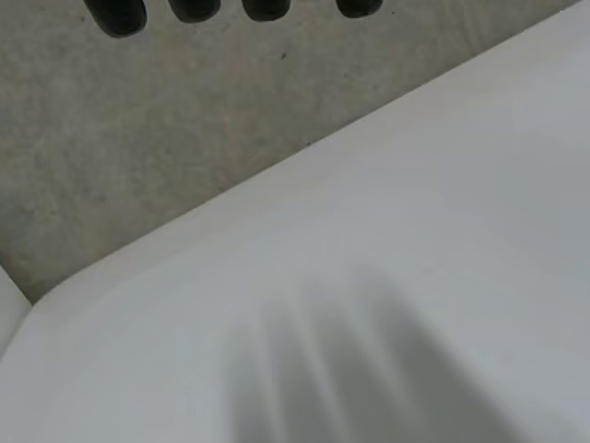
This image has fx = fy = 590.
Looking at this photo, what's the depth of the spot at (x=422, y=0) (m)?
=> 0.633 meters
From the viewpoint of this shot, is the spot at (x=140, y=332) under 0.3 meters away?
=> no
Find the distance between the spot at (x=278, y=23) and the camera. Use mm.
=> 618 millimeters
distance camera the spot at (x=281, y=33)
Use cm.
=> 62.2 centimeters
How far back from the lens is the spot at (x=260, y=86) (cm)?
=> 63.6 centimeters
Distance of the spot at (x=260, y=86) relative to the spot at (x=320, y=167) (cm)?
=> 12.4 centimeters
